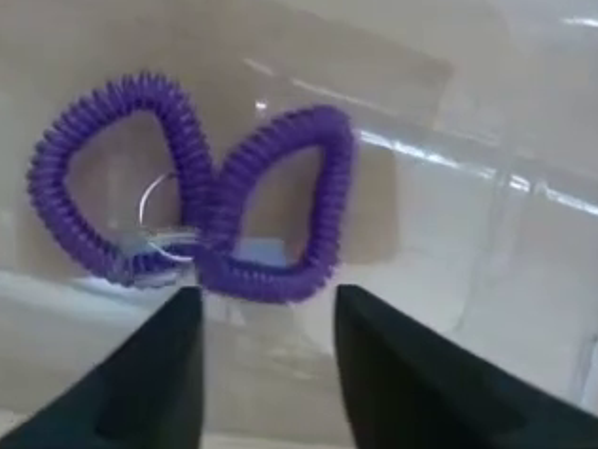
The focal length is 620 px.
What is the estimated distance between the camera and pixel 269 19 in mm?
165

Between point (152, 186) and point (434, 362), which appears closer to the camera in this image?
point (434, 362)

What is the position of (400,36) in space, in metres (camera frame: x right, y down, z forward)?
(0.027, -0.051, 0.171)

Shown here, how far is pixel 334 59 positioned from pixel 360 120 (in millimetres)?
18

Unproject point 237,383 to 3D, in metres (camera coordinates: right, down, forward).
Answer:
(-0.019, 0.047, 0.181)

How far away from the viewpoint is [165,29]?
0.526ft

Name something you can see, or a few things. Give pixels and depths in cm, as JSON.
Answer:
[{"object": "purple coiled spring keychain", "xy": [186, 209], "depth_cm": 15.8}]

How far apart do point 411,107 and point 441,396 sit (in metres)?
0.12

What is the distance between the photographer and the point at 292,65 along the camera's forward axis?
168 millimetres

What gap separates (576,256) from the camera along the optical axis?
0.628ft

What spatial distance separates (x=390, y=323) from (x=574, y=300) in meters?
0.12

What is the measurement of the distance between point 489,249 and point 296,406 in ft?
0.24

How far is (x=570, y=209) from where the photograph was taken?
18.8cm

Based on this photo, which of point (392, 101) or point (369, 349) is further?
point (392, 101)

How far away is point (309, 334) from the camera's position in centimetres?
18.2

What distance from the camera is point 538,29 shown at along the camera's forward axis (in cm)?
17.7

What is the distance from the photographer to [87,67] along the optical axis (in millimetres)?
159
